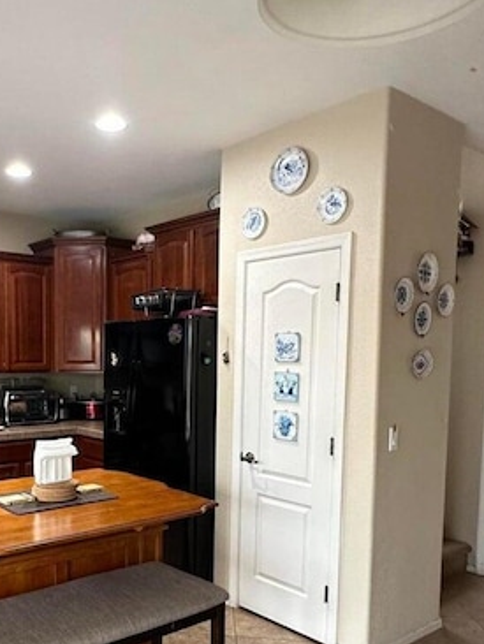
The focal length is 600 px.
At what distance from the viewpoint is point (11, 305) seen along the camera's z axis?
479 cm

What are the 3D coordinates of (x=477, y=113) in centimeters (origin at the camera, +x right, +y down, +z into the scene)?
(110, -99, 350)

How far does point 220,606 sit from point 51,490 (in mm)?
806

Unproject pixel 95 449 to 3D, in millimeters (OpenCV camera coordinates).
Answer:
(-1179, 1034, 4572)

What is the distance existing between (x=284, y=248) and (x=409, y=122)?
78 cm

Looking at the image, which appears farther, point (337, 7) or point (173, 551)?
point (173, 551)

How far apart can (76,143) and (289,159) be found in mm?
1238

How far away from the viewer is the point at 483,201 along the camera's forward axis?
4.64m

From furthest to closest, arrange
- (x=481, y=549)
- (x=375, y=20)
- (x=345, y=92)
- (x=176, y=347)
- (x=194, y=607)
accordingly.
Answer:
(x=481, y=549)
(x=176, y=347)
(x=345, y=92)
(x=194, y=607)
(x=375, y=20)

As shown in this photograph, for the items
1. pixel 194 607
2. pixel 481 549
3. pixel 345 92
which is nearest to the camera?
pixel 194 607

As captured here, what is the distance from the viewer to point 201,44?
8.34 feet

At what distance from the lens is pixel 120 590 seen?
6.70 feet

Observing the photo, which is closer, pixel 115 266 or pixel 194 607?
pixel 194 607

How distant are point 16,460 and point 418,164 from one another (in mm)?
3313

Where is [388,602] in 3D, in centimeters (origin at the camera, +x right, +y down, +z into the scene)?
(71, 143, 307)

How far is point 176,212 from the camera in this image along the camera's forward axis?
5.06 meters

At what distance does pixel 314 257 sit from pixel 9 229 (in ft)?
10.2

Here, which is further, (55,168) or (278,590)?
(55,168)

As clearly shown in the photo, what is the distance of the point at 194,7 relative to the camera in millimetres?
2282

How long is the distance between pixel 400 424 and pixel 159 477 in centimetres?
147

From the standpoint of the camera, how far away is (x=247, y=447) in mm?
3464

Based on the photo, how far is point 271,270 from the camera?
3.42 meters

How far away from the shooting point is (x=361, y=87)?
3062 mm
